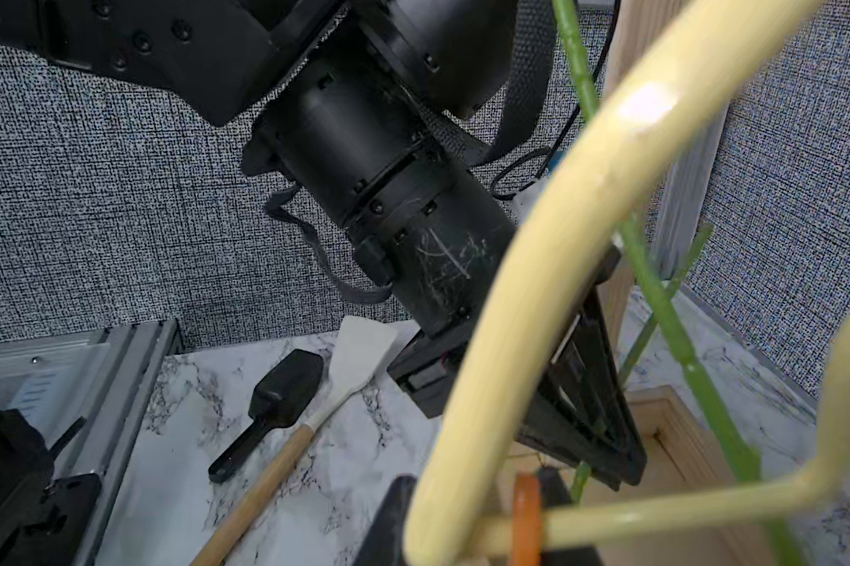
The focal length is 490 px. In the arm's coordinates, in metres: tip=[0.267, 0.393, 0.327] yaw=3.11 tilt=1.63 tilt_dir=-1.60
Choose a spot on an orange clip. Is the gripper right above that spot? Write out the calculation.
Orange clip: at (519, 560)
Going straight down, the gripper lands: below the picture
Offset right in the picture ≈ 0.006 m
Offset up in the picture ≈ -0.022 m (measured in the arm's xy plane; from this camera angle, the point appears above the landing spot)
Picture right, in the arm's axes = (cos(yaw), sin(yaw)) = (cos(3.11), sin(3.11)) = (-1.000, 0.032)
Picture up, in the arm's axes = (-sin(yaw), cos(yaw)) = (-0.032, -1.000)
Move = offset right · picture right + offset up · picture up = 0.006 · (-1.000, 0.032) + (-0.022) · (-0.032, -1.000) = (-0.005, 0.022) m
Target = tip + move = (0.267, 0.393) + (-0.005, 0.022) = (0.262, 0.415) m
Distance to move = √((-0.005)² + 0.022²) = 0.023 m
Lined up (within 0.02 m)? 0.023 ≥ 0.02, so no
